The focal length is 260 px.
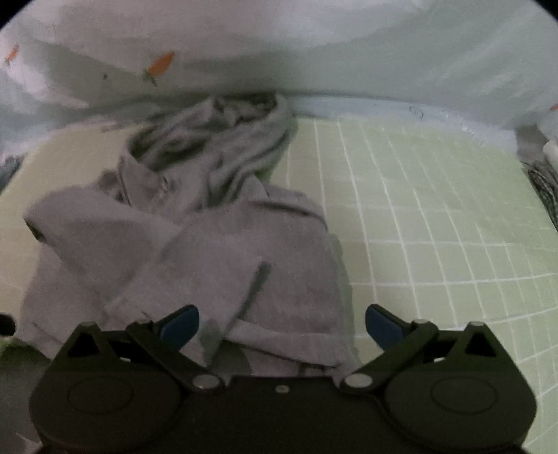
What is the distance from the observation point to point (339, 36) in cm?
26.8

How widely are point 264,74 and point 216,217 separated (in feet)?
0.846

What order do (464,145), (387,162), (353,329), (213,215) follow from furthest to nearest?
(464,145), (387,162), (213,215), (353,329)

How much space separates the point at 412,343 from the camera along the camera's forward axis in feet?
0.235

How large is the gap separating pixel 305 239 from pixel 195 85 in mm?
320

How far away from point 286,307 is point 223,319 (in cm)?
4.0

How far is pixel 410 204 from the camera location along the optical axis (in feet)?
0.869

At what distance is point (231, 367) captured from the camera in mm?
143

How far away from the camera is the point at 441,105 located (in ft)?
1.210

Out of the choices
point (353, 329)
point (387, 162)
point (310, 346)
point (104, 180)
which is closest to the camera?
point (310, 346)

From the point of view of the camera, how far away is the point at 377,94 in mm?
365

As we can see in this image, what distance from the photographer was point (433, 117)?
1.275 ft

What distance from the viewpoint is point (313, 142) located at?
33.4cm

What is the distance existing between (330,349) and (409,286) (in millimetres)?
104

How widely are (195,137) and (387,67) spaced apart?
304mm

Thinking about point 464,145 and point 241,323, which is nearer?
point 241,323

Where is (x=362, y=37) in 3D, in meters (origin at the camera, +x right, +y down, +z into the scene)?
(0.110, -0.289, 0.267)

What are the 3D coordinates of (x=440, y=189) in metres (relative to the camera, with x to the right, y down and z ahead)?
(0.198, -0.070, 0.284)

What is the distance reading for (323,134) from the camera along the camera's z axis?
1.141 feet

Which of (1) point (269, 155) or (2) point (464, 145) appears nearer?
(1) point (269, 155)

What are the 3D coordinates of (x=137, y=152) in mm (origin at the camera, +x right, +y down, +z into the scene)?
(-196, -123, 292)

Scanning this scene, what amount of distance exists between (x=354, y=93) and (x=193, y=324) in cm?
41.2
